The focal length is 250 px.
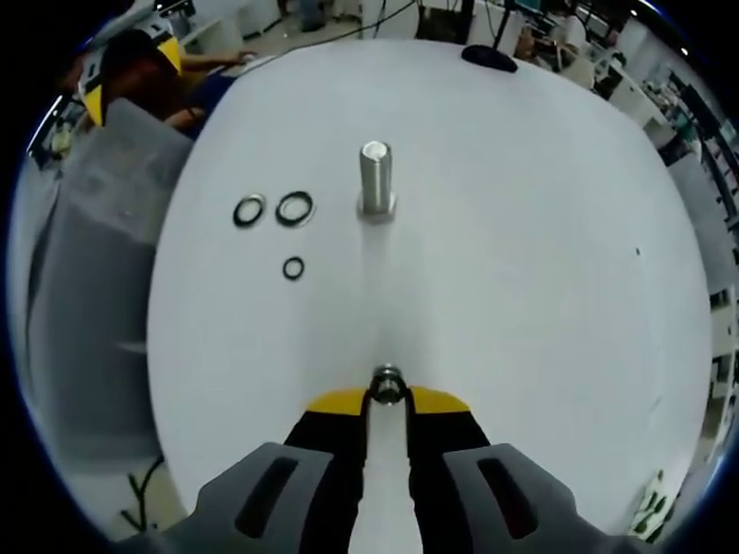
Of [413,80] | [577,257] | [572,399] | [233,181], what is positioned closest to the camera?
[572,399]

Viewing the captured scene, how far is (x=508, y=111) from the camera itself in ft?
0.769

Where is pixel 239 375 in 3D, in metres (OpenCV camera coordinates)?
(-0.108, 0.074, 0.157)

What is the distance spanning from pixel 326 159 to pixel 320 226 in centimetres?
7.3

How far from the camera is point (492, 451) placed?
0.053m

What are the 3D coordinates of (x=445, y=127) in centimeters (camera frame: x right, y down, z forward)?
(7.1, -16.4, 21.9)

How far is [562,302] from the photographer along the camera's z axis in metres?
0.168

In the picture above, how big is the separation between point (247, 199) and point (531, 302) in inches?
10.45

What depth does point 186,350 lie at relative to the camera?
16.1 cm

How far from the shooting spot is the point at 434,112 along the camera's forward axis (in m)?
0.227

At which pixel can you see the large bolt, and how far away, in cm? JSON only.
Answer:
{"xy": [375, 176], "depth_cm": 13.9}

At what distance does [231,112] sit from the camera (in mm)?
243

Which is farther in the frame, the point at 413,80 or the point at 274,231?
the point at 413,80

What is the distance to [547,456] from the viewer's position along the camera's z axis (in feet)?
0.434

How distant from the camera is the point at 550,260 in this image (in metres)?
0.179

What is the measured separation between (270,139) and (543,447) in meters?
0.405

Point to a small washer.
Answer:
(387, 382)

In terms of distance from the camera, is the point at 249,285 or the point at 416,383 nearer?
the point at 416,383

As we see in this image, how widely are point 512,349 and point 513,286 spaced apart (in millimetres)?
49
